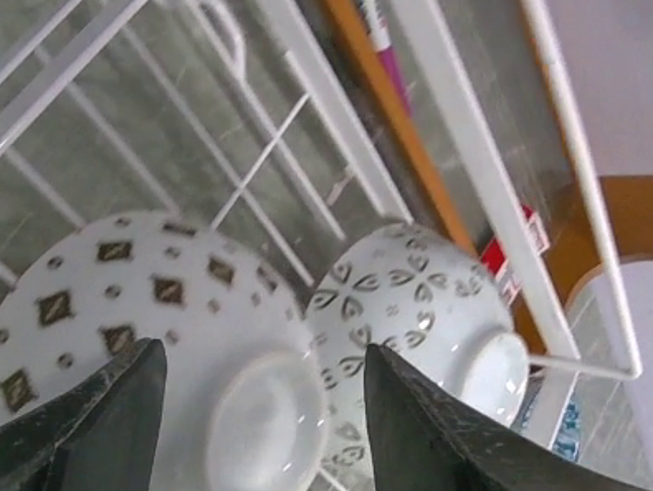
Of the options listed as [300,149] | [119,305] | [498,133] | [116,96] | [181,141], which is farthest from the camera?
[498,133]

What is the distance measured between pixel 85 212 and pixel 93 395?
5.76 inches

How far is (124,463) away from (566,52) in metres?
0.454

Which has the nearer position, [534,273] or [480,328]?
[480,328]

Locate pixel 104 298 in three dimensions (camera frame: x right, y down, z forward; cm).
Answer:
(-5.6, 1.3, 16.0)

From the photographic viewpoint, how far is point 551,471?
0.261 ft

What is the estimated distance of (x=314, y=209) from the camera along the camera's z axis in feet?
1.091

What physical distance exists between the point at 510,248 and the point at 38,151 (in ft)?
0.624

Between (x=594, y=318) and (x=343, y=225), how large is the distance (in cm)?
40.7

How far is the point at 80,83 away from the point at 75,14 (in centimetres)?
2.4

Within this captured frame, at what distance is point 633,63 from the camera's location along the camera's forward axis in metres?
0.453

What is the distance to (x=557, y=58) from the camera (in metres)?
0.196

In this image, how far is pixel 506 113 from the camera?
48.0 cm

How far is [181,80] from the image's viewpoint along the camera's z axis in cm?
26.6

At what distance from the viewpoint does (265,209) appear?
0.306 metres

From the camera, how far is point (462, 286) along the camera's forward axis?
26.2 cm

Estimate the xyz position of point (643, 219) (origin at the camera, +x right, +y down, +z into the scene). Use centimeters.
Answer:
(23.8, -1.9, 50.8)

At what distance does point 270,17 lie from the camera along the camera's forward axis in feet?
0.784

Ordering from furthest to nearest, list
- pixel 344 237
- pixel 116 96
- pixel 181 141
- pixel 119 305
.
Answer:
pixel 344 237 → pixel 181 141 → pixel 116 96 → pixel 119 305

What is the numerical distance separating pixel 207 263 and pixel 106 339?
0.036 meters

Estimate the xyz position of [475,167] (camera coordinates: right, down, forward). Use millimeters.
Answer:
(56, -29, 252)

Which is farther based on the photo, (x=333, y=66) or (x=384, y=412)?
(x=333, y=66)

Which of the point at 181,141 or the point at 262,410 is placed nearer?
the point at 262,410
